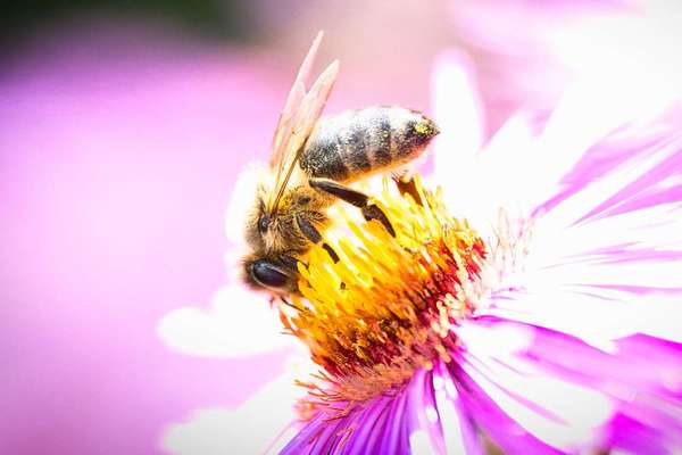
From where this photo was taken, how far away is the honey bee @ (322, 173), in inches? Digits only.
2.9
